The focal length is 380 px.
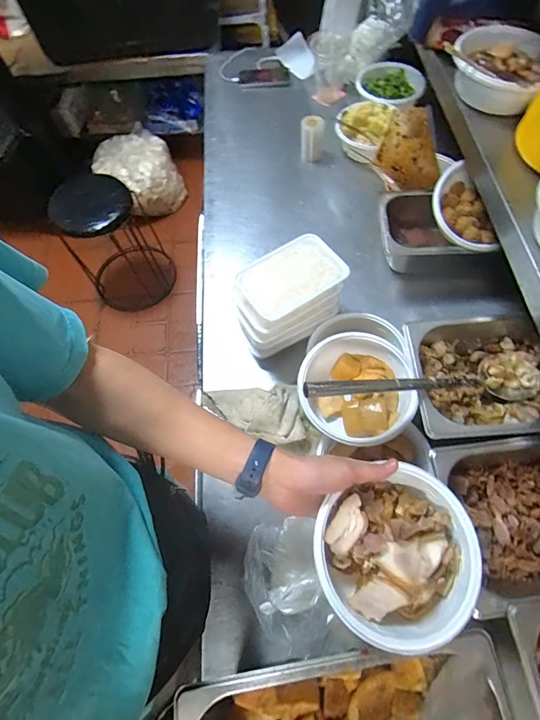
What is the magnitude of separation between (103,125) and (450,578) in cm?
227.3

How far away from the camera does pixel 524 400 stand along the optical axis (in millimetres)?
523

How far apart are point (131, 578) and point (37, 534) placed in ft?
0.376

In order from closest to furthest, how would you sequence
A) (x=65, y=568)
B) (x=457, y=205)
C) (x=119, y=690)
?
1. (x=65, y=568)
2. (x=119, y=690)
3. (x=457, y=205)

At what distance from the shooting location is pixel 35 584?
0.262m

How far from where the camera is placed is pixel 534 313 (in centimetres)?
50.9

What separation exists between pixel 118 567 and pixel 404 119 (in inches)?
34.35

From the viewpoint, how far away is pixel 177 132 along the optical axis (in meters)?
1.932

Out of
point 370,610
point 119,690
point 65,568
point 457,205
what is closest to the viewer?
point 65,568

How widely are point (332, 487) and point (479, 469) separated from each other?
0.890 feet

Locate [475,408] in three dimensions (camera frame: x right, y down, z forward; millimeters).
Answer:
(295, 70, 528)

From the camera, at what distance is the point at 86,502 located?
0.318 metres

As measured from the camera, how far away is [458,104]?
0.633 meters

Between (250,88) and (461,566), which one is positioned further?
(250,88)

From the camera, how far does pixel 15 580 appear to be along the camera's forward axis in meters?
0.249

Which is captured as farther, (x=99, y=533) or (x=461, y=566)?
(x=461, y=566)

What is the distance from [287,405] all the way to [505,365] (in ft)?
1.139

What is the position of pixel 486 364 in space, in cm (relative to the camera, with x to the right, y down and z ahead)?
(33.9, 0.7, 57.0)

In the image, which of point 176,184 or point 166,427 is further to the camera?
point 176,184

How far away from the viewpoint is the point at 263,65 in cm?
109.3

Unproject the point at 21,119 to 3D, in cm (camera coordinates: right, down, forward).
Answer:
(-101.9, -99.5, 164.0)

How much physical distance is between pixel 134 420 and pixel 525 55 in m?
0.830

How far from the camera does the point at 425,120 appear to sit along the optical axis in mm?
694
